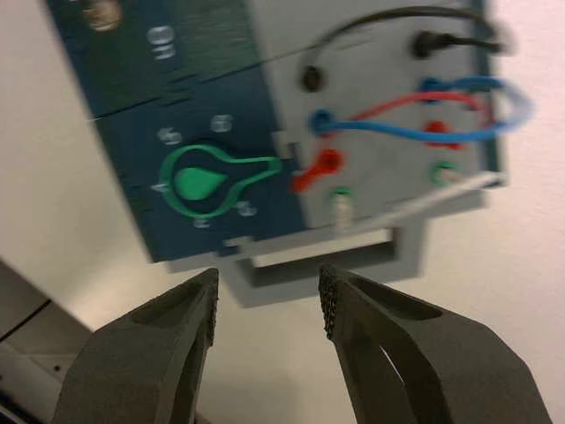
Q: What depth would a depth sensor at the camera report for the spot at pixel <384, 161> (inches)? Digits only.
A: 8.5
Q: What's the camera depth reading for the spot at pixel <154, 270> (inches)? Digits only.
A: 13.7
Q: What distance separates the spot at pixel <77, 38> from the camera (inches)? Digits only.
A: 7.8
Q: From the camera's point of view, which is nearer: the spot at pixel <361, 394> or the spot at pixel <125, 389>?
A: spot at pixel <125, 389>
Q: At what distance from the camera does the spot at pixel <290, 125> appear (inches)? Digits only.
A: 8.3
